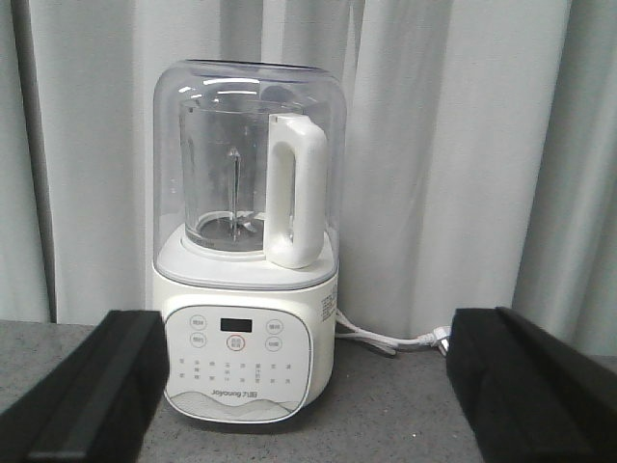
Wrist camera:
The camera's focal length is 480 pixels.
What distance separates the surface at column 13, row 40 from the camera?
[A] 1084 mm
[B] 575 mm
Answer: B
What distance separates the surface at column 308, row 334 from the camera?
[A] 461 mm
[B] 232 mm
Answer: A
What distance separates the surface at column 60, row 342 from the camera?
[A] 116 mm
[B] 360 mm
[C] 632 mm
[D] 205 mm
Answer: C
What distance separates the surface at column 340, row 27 from the camera?
[A] 238 mm
[B] 593 mm
[C] 376 mm
Answer: B
What distance separates the surface at column 221, row 408 from the camera?
[A] 481 mm
[B] 917 mm
Answer: A
What distance separates the surface at column 496, row 305 from the camera?
[A] 650 mm
[B] 262 mm
[C] 412 mm
[D] 166 mm
Answer: A
What's the camera depth reading for the surface at column 6, row 77?
[A] 2240 mm
[B] 575 mm
[C] 1135 mm
[D] 4423 mm
Answer: B
